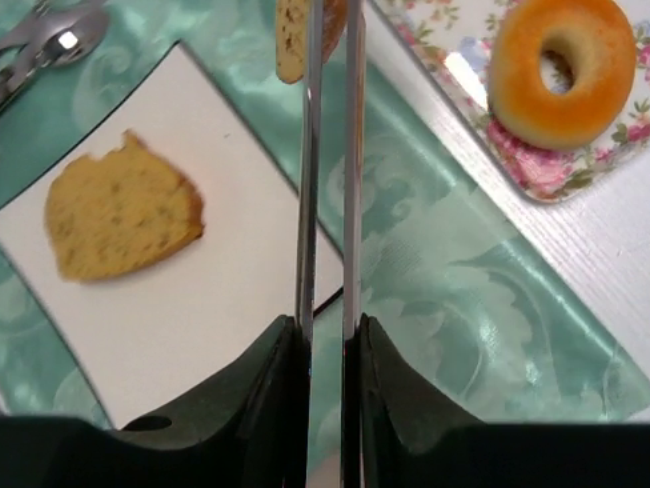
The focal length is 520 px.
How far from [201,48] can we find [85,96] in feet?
0.34

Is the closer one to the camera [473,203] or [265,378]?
[265,378]

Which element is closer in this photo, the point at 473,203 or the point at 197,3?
the point at 473,203

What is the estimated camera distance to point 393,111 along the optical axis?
357mm

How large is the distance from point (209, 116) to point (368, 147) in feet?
0.38

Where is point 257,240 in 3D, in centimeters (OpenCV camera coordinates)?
(-4.7, -0.2, 37.0)

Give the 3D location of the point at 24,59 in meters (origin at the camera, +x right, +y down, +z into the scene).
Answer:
(-0.240, -0.147, 0.433)

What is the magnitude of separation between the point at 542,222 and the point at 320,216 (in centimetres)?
14.9

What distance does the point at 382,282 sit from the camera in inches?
14.03

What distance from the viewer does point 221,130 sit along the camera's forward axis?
0.38m

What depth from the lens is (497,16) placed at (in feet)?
1.14

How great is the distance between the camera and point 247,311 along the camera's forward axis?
36.9 centimetres

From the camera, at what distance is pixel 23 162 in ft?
1.43

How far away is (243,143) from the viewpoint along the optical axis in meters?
0.38

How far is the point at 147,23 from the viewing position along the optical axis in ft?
1.35

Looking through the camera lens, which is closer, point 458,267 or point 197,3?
point 458,267

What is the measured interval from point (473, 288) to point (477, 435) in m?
0.32

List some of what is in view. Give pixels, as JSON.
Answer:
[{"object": "bread slice", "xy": [291, 15]}]
